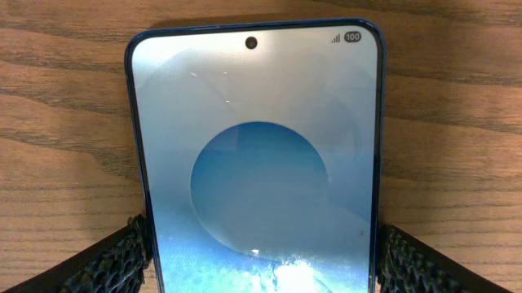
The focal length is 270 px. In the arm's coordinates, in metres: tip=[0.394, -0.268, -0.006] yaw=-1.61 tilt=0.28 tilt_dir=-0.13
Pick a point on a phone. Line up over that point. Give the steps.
Phone: at (256, 94)
Where the gripper would land: (260, 240)
Error right in the image ≈ -0.002 m
Error up in the image ≈ 0.051 m
Image right, in the arm's axes = (cos(yaw), sin(yaw)) = (cos(-1.61), sin(-1.61)) = (-0.039, -0.999)
Image up, in the arm's axes = (-sin(yaw), cos(yaw)) = (0.999, -0.039)
Move = error right * image right + error up * image up = -0.002 * (-0.039, -0.999) + 0.051 * (0.999, -0.039) = (0.051, 0.000) m
Target = tip + move = (0.394, -0.268) + (0.051, 0.000) = (0.445, -0.268) m
Distance to move = sqrt(0.051^2 + 0.000^2) = 0.051 m
Lined up to begin with (within 0.02 m)? 0.051 >= 0.02, so no
